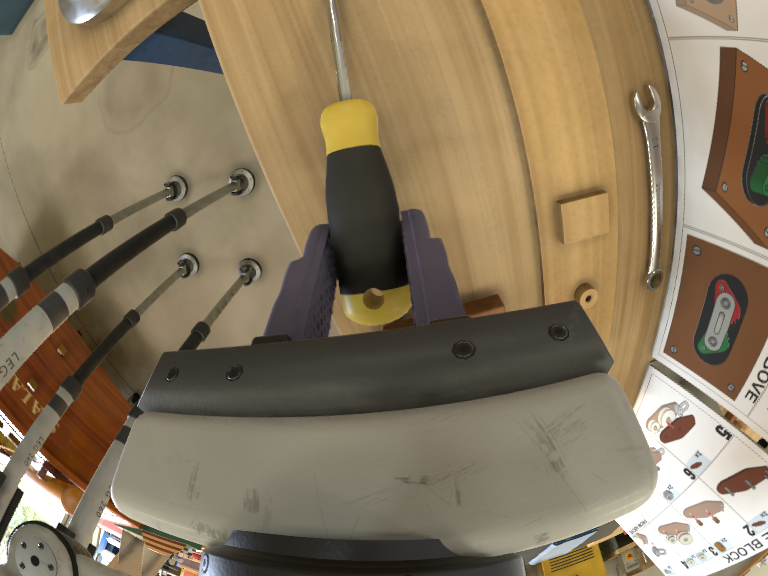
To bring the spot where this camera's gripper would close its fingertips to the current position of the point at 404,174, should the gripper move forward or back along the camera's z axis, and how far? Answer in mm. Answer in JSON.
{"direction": "forward", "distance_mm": 32}

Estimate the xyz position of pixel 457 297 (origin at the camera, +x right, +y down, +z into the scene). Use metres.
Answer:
(0.021, 0.003, 0.091)

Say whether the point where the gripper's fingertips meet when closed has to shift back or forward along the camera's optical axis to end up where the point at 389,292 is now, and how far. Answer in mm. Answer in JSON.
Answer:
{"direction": "back", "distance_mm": 21}

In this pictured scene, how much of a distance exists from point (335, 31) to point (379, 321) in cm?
14.5

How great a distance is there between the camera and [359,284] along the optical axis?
0.423 feet

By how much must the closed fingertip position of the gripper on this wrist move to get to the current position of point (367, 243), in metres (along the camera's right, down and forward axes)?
(0.000, 0.008, -0.024)

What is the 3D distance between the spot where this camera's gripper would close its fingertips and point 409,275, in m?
0.050

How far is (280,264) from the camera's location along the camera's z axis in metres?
1.118

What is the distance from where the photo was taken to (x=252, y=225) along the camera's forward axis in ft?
3.418

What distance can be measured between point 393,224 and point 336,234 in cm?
2.4

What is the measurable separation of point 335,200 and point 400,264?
0.124 feet

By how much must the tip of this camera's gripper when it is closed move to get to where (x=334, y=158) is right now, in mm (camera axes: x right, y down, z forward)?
(-14, -29, -26)

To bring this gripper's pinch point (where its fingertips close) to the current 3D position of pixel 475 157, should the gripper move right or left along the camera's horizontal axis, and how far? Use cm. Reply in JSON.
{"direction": "right", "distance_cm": 6.3}

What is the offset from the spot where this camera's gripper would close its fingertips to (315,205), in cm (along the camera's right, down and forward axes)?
(-3.6, -2.6, 4.2)

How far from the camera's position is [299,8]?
5.07 inches

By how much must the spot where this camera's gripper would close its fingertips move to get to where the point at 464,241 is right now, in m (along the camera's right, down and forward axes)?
(0.060, -0.005, 0.053)

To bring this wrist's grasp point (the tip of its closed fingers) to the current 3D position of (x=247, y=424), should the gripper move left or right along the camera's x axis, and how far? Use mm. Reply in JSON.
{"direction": "left", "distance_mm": 19}

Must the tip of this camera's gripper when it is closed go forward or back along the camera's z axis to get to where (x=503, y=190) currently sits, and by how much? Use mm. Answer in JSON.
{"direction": "forward", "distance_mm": 35}

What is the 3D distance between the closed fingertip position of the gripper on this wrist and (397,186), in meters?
0.053

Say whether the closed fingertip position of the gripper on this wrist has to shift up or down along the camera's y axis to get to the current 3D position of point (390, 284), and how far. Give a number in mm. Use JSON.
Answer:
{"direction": "down", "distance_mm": 24}
